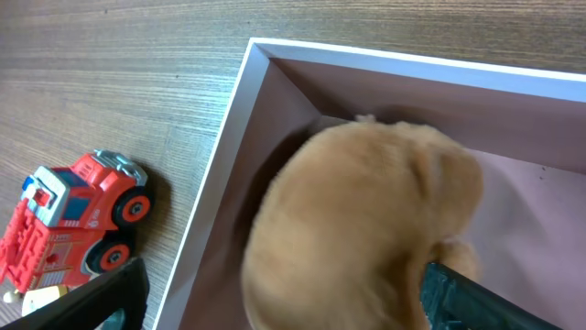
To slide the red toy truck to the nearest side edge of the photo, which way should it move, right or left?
left
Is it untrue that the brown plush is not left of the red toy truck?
no
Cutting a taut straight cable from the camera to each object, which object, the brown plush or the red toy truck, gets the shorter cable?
the brown plush
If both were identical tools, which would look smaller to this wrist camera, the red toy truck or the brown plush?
the red toy truck
